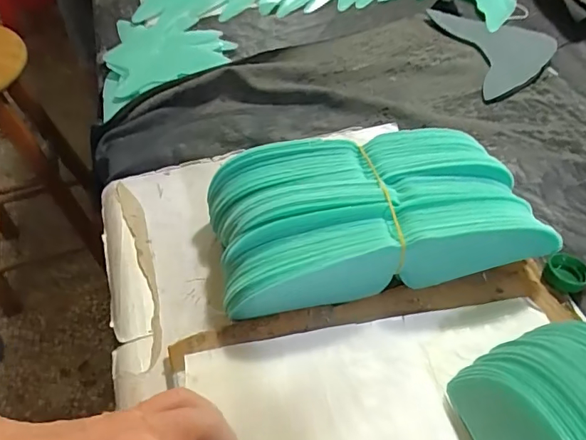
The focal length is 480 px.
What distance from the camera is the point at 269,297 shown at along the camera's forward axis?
323 millimetres

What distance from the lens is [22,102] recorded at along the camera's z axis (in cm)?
107.0

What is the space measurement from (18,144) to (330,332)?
885 millimetres

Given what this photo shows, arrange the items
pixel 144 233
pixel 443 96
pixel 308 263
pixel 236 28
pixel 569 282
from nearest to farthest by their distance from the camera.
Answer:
pixel 308 263, pixel 569 282, pixel 144 233, pixel 443 96, pixel 236 28

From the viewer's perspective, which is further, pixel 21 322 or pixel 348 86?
pixel 21 322

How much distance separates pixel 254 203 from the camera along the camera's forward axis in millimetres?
343

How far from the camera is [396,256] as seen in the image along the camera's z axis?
0.32m

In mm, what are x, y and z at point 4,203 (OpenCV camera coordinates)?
(-749, -40, 1251)

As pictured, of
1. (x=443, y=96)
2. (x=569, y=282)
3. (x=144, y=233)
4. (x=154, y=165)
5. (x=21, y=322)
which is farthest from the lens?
(x=21, y=322)

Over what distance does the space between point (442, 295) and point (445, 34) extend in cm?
38.5

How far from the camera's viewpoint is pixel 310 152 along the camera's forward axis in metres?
0.37

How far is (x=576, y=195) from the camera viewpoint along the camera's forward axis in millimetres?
430

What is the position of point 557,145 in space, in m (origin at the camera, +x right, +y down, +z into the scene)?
(0.259, -0.072, 0.469)

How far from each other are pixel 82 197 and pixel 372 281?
0.99m

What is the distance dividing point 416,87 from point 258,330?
33.6cm

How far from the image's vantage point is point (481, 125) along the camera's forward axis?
0.48m

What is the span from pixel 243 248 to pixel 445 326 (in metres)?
0.16

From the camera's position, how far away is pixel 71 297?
119.5cm

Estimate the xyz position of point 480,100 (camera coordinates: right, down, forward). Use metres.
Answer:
(0.198, -0.125, 0.509)

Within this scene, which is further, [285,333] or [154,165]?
[154,165]

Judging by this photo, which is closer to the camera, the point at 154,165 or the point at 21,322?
the point at 154,165

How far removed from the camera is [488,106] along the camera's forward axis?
1.654 feet

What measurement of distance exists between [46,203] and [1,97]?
385 mm
